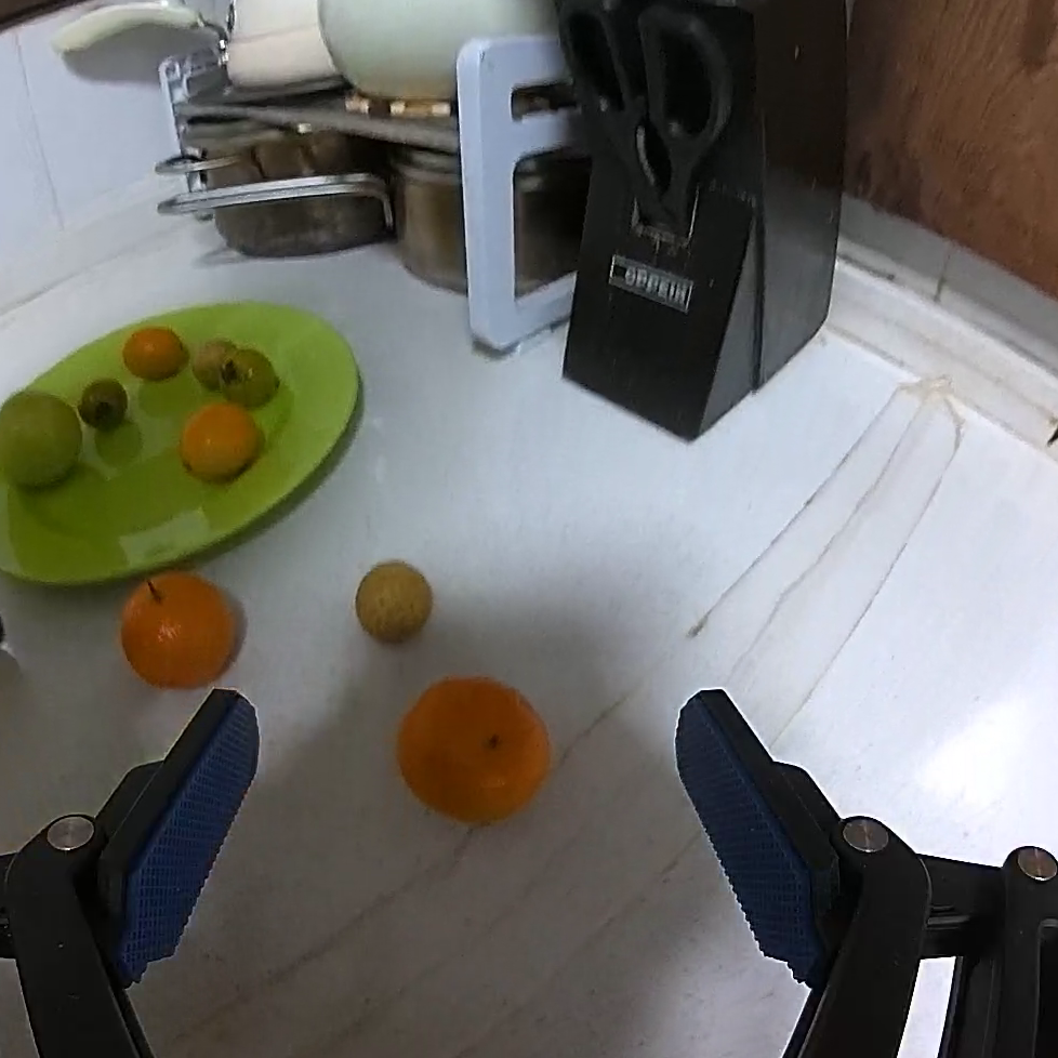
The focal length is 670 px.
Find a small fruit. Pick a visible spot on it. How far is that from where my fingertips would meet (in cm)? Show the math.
Where the fingertips would meet: pixel (473, 696), depth: about 12.9 cm
Small fruit: pixel (394, 596), depth: about 21.8 cm
Ahead = object depth - fingertip depth = 21.8 - 12.9 = 8.9 cm
Right of the fingertips: about -2.5 cm
Down from the fingertips: about -0.9 cm
Straight-line distance = sqrt(ahead^2 + right^2 + down^2) = sqrt(8.9^2 + (-2.5)^2 + (-0.9)^2) = 9.3 cm
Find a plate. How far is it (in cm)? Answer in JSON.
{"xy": [130, 513], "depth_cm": 27.5}
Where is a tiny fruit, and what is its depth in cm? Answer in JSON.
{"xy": [154, 352], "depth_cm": 33.9}
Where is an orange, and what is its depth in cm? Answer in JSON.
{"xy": [472, 748], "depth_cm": 16.6}
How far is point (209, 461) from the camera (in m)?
0.270
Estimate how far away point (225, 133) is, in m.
0.394
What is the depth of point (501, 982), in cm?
14.8
